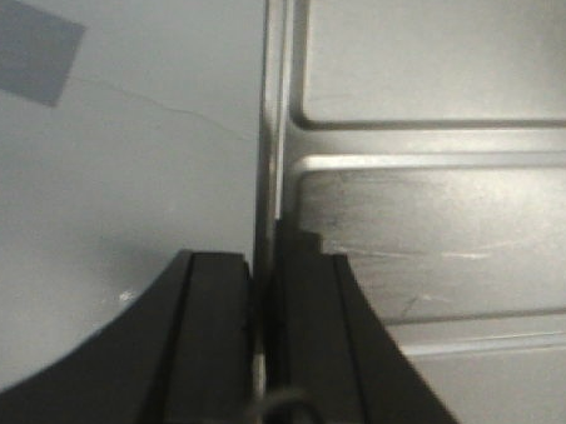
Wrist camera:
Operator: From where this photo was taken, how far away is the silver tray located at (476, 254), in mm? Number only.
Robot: 144
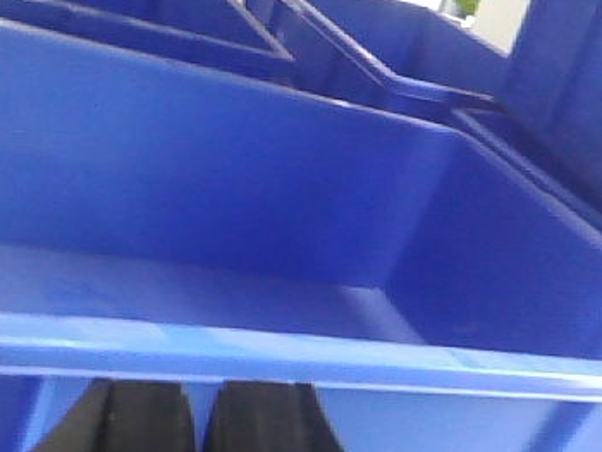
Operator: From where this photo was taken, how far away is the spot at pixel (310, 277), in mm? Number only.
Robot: 780
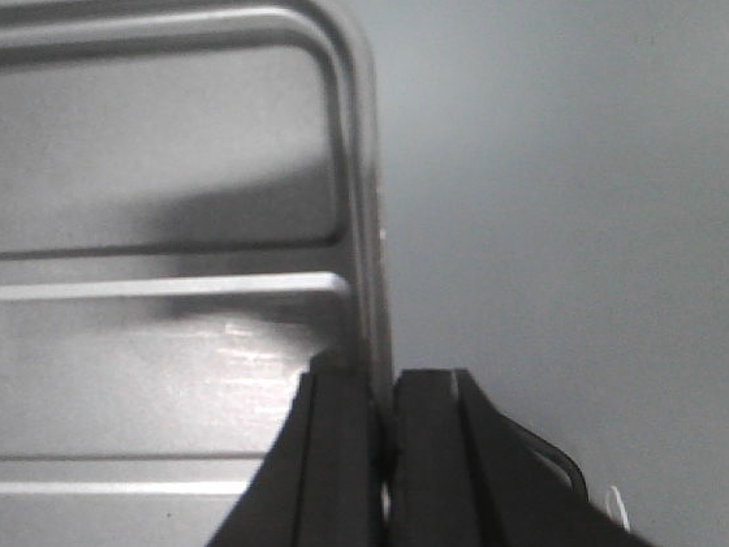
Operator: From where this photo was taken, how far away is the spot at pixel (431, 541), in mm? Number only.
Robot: 78
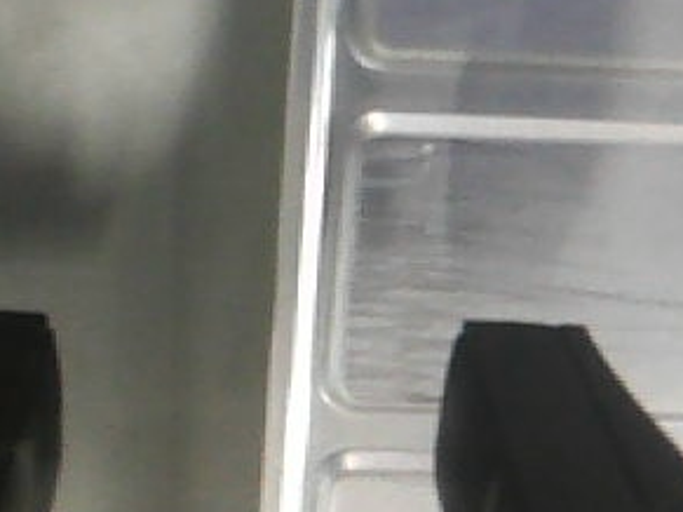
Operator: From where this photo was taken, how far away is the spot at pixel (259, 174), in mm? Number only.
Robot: 150
